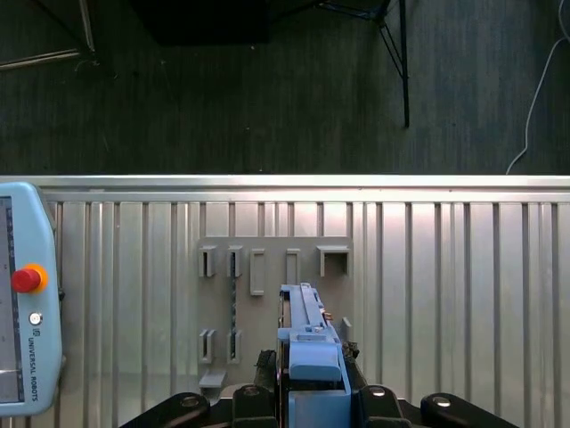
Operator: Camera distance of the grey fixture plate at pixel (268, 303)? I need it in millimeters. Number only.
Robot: 464
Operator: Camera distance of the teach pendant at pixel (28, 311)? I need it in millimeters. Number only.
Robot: 435
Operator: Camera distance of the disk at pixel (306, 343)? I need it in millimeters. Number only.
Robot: 133
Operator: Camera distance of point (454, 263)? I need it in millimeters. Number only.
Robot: 473
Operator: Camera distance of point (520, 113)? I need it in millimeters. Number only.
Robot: 1304
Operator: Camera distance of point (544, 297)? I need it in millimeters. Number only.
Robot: 471
